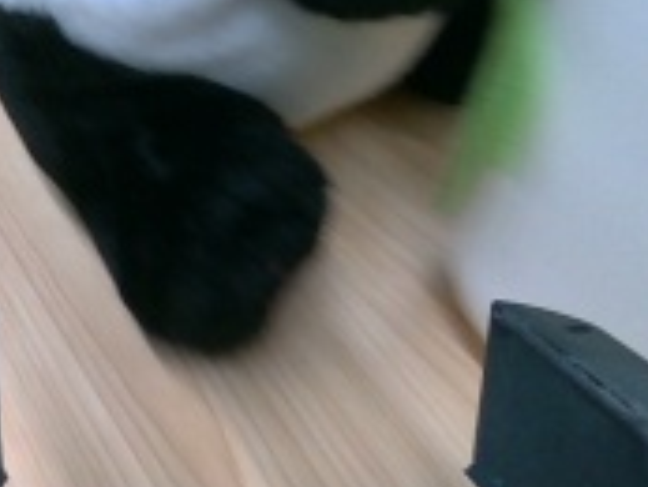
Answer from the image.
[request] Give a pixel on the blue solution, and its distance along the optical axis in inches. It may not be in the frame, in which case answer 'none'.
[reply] none
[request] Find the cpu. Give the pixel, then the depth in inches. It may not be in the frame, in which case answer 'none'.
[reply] none
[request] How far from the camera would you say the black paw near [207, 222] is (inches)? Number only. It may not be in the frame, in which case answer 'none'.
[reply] 6.3
